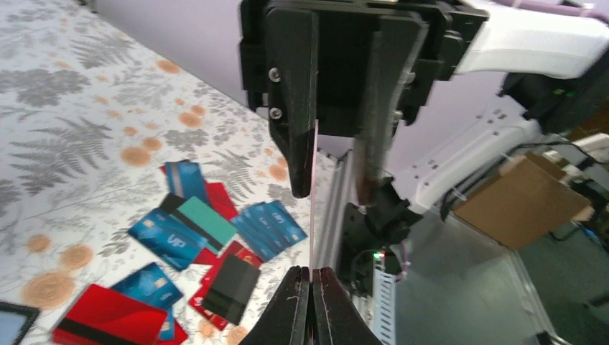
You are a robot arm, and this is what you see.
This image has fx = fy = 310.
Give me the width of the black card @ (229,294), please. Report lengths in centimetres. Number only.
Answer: 5.2
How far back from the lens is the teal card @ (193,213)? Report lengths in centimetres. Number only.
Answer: 44.7
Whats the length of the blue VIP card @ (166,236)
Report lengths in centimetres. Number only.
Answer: 8.7
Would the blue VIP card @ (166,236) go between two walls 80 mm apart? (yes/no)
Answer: Yes.
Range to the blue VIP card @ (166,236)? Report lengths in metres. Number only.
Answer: 0.405
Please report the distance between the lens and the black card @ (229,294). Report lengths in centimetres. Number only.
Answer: 39.7
